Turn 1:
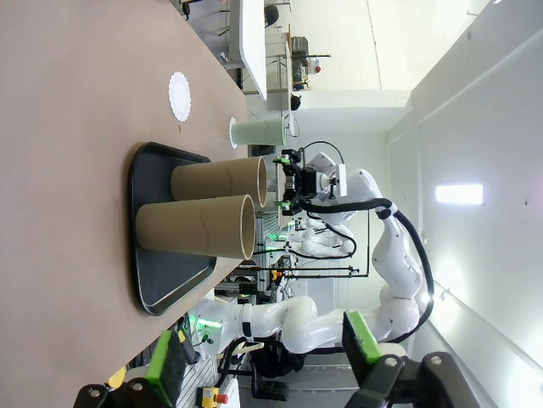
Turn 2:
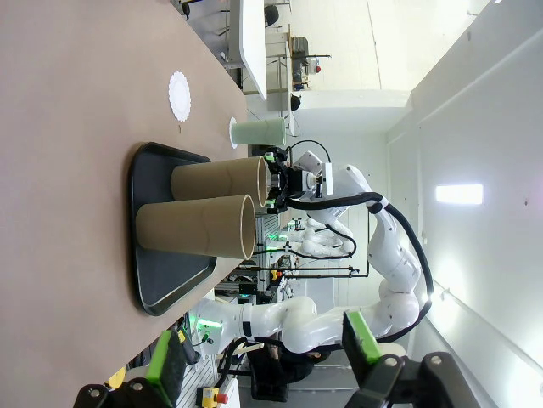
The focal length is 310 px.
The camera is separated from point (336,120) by 167.9 in.
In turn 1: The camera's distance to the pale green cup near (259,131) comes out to 35.1 in.
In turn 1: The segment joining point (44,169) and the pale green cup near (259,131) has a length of 27.9 in.
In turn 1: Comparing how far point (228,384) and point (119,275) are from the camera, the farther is point (228,384).
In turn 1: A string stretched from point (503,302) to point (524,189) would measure 35.6 in.
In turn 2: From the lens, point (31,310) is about 8.5 in away.
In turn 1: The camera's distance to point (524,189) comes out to 67.0 in.
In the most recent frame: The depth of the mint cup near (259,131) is 35.1 in.
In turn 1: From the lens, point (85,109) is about 11.4 in away.
